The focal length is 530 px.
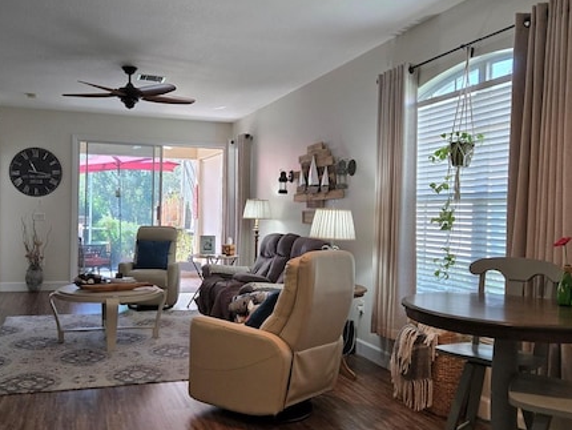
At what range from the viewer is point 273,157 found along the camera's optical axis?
7029 mm

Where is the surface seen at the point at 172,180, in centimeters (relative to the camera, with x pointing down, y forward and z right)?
(-57, 869, -190)

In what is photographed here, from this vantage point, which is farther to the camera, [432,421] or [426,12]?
[426,12]

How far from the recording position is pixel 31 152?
7.56m

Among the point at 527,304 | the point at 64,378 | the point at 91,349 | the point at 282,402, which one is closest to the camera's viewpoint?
the point at 527,304

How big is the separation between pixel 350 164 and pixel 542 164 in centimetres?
228

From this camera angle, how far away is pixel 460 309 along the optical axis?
221cm

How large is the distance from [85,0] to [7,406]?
2745 mm

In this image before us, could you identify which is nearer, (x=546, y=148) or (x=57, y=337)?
(x=546, y=148)

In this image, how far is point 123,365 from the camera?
4066 millimetres

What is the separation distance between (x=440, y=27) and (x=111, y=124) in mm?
5584

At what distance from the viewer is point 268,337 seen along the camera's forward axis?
9.71 ft

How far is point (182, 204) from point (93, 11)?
5.26 metres

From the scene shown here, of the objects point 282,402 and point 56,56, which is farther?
point 56,56

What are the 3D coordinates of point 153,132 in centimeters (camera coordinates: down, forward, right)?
(-130, 824, -209)

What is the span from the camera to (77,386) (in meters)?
3.55

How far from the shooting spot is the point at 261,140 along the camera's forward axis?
24.4 ft

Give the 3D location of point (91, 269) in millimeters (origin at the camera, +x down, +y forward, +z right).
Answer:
(846, 8002, -3024)

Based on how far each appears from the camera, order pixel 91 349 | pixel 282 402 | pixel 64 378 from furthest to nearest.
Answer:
pixel 91 349, pixel 64 378, pixel 282 402

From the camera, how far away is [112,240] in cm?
815

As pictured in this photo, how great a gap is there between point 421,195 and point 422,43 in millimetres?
1155

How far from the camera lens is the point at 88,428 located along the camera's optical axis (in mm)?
2905

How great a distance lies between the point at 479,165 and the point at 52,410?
10.3 ft
